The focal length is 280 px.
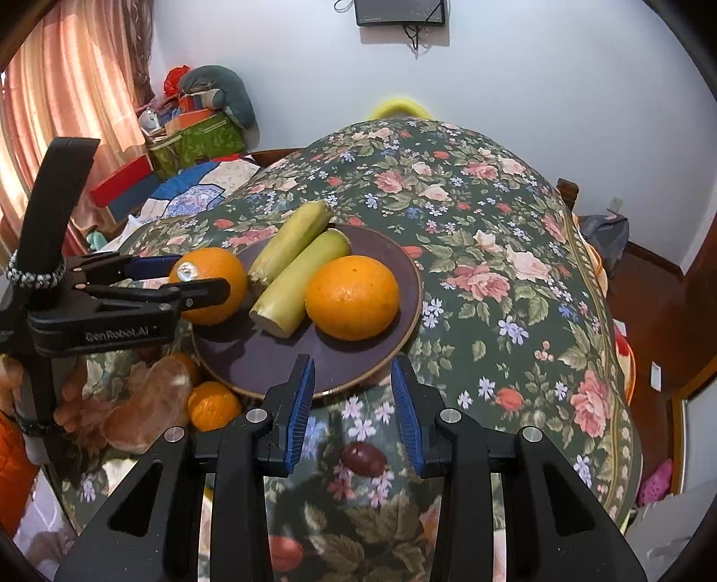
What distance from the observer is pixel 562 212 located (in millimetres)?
340

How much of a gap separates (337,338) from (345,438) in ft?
0.24

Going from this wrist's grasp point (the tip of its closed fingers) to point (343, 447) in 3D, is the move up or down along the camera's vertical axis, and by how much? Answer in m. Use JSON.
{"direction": "down", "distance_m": 0.053}

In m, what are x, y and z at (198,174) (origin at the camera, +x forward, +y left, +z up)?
(0.869, 0.576, 0.468)

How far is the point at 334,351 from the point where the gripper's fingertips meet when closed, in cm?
6.4

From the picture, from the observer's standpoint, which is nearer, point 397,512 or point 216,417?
point 397,512

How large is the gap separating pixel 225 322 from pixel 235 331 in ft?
0.05

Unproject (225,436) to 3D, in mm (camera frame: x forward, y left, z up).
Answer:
(65, 35, -39)

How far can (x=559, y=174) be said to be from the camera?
0.99m

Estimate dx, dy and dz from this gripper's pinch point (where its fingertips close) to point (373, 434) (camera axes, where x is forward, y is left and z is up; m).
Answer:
(0.023, -0.013, -0.046)

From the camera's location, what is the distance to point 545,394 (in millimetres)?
163

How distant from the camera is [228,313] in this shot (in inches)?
7.58

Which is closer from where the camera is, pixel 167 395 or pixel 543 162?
pixel 167 395

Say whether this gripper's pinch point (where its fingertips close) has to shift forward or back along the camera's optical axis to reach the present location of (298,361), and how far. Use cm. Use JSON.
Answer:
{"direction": "back", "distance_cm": 1.9}

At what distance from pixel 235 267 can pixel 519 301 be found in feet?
0.78

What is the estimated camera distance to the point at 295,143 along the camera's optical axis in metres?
1.44

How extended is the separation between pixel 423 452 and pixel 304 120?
1636mm

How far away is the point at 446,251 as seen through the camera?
27.1 centimetres

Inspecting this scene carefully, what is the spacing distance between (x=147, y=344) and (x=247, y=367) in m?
0.09

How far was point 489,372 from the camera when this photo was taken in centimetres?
17.7

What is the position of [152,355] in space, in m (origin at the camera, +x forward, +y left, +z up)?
(0.200, 0.178, -0.053)

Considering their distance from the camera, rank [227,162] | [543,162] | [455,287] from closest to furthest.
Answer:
[455,287] → [227,162] → [543,162]

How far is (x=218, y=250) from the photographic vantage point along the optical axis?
0.20 m

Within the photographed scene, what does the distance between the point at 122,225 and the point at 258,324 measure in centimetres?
103.5

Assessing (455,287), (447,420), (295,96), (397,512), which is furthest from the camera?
(295,96)

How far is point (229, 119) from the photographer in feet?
4.24
